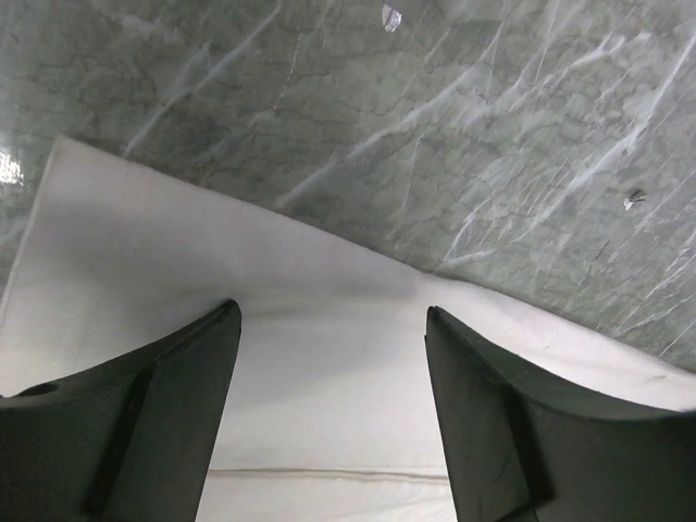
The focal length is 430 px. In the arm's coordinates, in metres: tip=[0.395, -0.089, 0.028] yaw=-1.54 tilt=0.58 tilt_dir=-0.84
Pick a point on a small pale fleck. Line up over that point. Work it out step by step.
Small pale fleck: pixel (389, 15)
Spot straight below the gripper: (313, 293)
Error right in the image ~ 0.027 m
Error up in the image ~ 0.091 m
Image right, in the arm's axes = (cos(yaw), sin(yaw)) = (cos(-1.54), sin(-1.54)) = (0.031, -1.000)
Image up, in the arm's axes = (-sin(yaw), cos(yaw)) = (1.000, 0.031)
Move = error right * image right + error up * image up = 0.027 * (0.031, -1.000) + 0.091 * (1.000, 0.031) = (0.092, -0.024) m
Goal = tip + move = (0.395, -0.089) + (0.092, -0.024) = (0.487, -0.113) m
Length of the move = sqrt(0.092**2 + (-0.024)**2) = 0.095 m
Lined up before the move (within 0.02 m)? 0.095 >= 0.02, so no
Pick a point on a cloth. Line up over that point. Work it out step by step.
Cloth: pixel (132, 250)
Spot straight below the gripper: (313, 293)
Error right in the image ~ -0.056 m
Error up in the image ~ 0.030 m
Image right, in the arm's axes = (cos(yaw), sin(yaw)) = (cos(-1.54), sin(-1.54)) = (0.031, -1.000)
Image up, in the arm's axes = (-sin(yaw), cos(yaw)) = (1.000, 0.031)
Move = error right * image right + error up * image up = -0.056 * (0.031, -1.000) + 0.030 * (1.000, 0.031) = (0.028, 0.057) m
Goal = tip + move = (0.395, -0.089) + (0.028, 0.057) = (0.423, -0.032) m
Length of the move = sqrt(0.028**2 + 0.057**2) = 0.064 m
Lined up before the move (within 0.02 m)? 0.064 >= 0.02, so no
